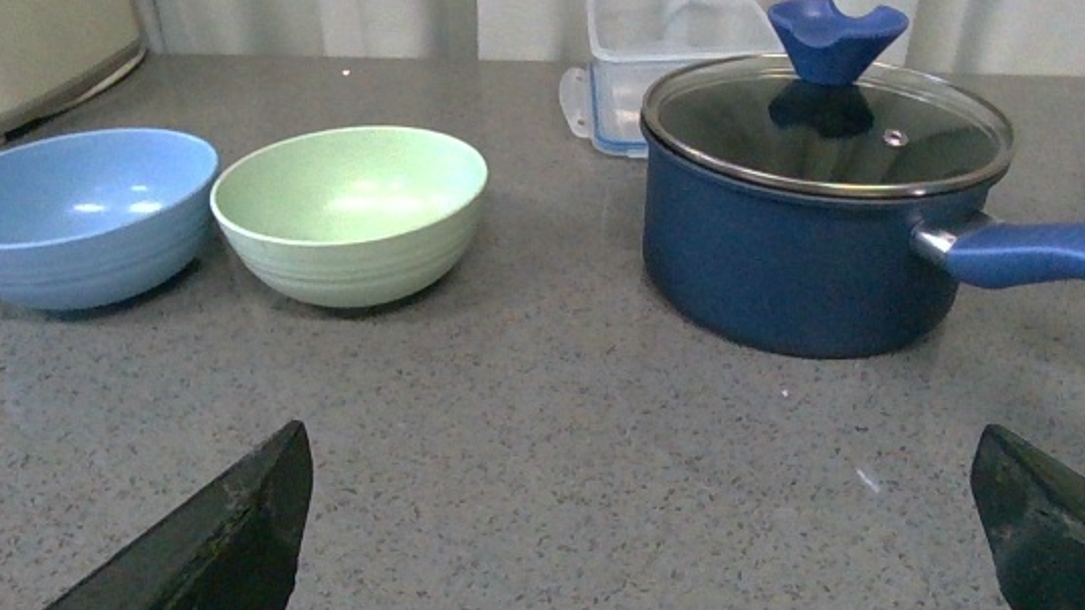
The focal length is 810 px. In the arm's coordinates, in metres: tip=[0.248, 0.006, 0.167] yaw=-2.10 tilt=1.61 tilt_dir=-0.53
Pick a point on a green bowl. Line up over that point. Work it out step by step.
Green bowl: at (354, 215)
Going straight down, the gripper lands: below the image
Offset right in the image ≈ -0.130 m
Offset up in the image ≈ 0.340 m
Image right, in the arm's axes = (cos(yaw), sin(yaw)) = (cos(-2.10), sin(-2.10)) = (-0.505, -0.863)
Image up, in the arm's axes = (-sin(yaw), cos(yaw)) = (0.863, -0.505)
Move = offset right × image right + offset up × image up = -0.130 × (-0.505, -0.863) + 0.340 × (0.863, -0.505) = (0.359, -0.060) m
Goal = tip + move = (0.248, 0.006) + (0.359, -0.060) = (0.607, -0.054) m
Distance to move = √(0.359² + (-0.060)²) = 0.364 m
Lined up before the move (within 0.02 m)? 0.364 ≥ 0.02, so no
